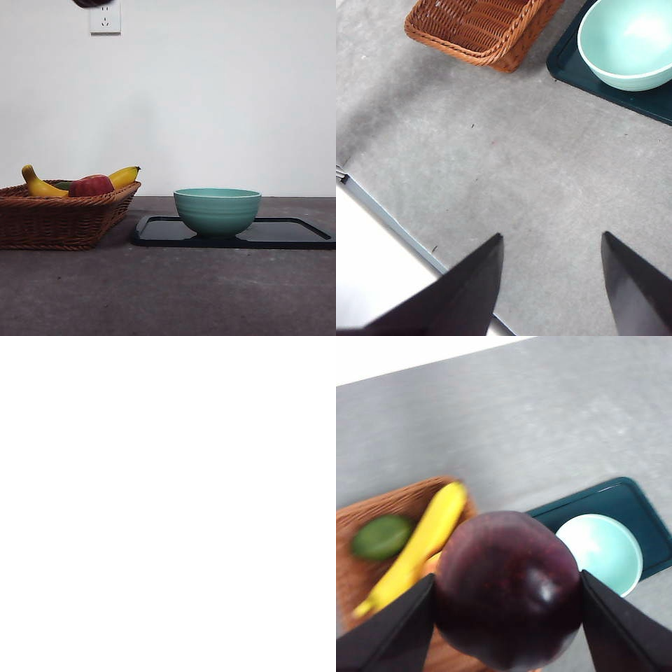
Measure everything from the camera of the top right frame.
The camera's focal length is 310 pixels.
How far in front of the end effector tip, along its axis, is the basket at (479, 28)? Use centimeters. 40
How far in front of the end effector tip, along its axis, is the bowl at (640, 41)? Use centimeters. 28
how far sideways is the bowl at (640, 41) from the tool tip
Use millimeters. 102 to the right
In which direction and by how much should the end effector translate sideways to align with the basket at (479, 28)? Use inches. 4 to the left
